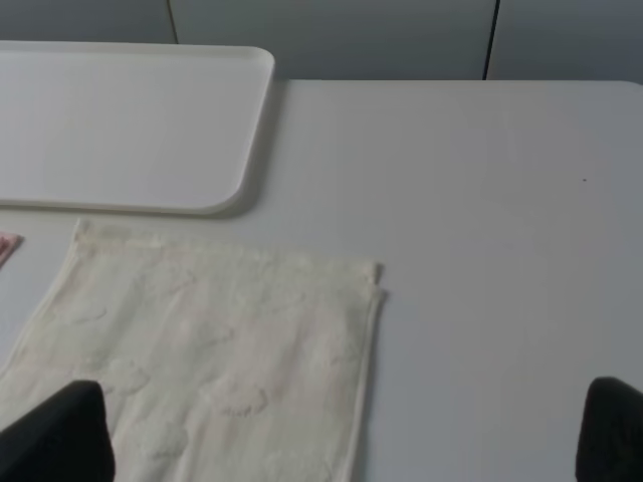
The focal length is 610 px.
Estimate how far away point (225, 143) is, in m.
0.603
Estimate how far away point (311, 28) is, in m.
0.723
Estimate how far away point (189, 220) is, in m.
0.527
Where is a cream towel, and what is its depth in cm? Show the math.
Location: (201, 372)
Endpoints: (18, 340), (363, 387)
Size in the image = √((363 - 18)² + (387 - 340)²) = 348 px
Physical size ≈ 24.9 cm
Distance from the camera = focal length × physical size / size in the image = 610 × 24.9 / 348 = 43.6 cm
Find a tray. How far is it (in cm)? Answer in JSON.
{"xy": [131, 121], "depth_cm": 62.5}
